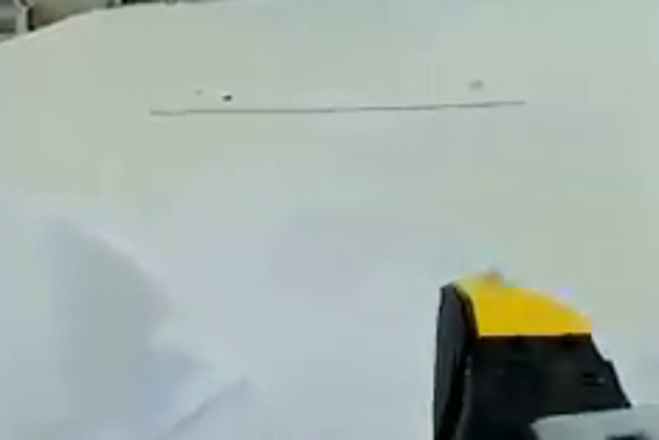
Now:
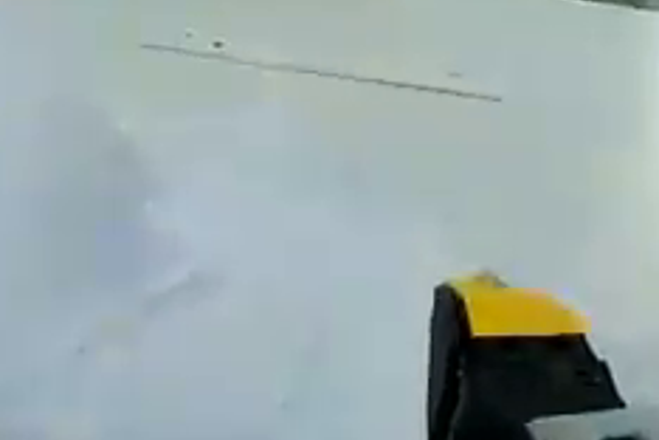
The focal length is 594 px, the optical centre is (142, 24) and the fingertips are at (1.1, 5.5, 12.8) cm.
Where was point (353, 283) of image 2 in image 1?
[373, 344]
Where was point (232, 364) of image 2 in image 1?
out of view
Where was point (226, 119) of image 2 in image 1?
[235, 182]
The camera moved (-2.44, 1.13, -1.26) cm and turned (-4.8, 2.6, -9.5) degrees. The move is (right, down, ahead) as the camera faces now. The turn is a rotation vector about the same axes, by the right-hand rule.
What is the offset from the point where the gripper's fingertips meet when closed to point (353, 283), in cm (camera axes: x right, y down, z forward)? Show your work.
Same point in image 1: (373, 344)
Lens distortion: significant, but it mostly cancels in the depth
Without the rotation = (373, 344) rotated by (4.8, -2.6, 9.5) degrees = (285, 308)
Shift in x = 285 - 353 = -68 px
Pixels from centre = 285 - 142 = 143 px
Depth = (focal length × move right - pixels from centre × move ahead) / shift = (594 × (-2.44) - 143 × (-1.26)) / (-68) = (-1449.36 - (-180.18)) / (-68) = -1269.18 / (-68) = 18.7 cm
Right of the camera ≈ 7.5 cm
Down from the camera ≈ 9.2 cm
From the fingertips = (right, down, depth) - fingertips = (7.5, 9.2, 18.7) - (1.1, 5.5, 12.8) = (6.4, 3.7, 5.9) cm
If I closed now, would that point be between the fingertips? no
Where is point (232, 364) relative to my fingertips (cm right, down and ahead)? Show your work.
Same point in image 1: out of view, so can't triangulate
Depth ≈ 15.6 cm
Right of the camera ≈ 2.7 cm
Down from the camera ≈ 10.2 cm
From the fingertips = (right, down, depth) - fingertips = (2.7, 10.2, 15.6) - (1.1, 5.5, 12.8) = (1.6, 4.7, 2.8) cm
If I closed now, would that point be between the fingertips? no
